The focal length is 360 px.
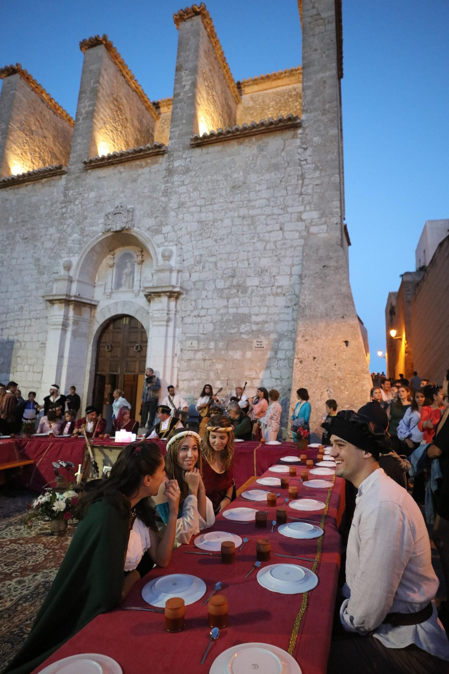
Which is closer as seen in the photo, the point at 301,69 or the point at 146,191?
the point at 146,191

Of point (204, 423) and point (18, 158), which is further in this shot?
point (18, 158)

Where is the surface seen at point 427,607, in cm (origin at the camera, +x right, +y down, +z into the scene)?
(81, 108, 146)

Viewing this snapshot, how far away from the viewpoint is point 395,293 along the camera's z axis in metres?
20.2

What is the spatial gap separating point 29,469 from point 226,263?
6059 mm

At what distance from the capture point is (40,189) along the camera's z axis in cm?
1158

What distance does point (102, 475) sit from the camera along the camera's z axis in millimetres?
5210

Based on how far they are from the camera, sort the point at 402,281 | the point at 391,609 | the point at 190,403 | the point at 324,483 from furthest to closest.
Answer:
the point at 402,281 > the point at 190,403 > the point at 324,483 > the point at 391,609

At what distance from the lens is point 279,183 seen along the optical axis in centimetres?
890

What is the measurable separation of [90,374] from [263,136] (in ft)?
26.9

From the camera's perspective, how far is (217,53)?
1138 cm

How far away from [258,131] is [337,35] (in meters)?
3.68

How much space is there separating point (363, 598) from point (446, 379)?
2169 mm

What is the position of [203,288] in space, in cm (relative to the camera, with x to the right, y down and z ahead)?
(-53, -124, 915)

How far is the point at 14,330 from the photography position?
11.0 m

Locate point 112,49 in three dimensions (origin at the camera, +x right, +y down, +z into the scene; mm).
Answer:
(-3624, -9256, 11392)

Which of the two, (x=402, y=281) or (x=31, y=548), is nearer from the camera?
(x=31, y=548)

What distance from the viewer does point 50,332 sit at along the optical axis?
1033 cm

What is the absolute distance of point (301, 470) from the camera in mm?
3820

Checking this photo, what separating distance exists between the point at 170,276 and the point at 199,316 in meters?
1.31

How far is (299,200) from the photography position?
8.65 metres

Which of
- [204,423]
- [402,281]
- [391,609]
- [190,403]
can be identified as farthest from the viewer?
[402,281]

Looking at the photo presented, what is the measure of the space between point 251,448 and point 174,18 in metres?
12.6
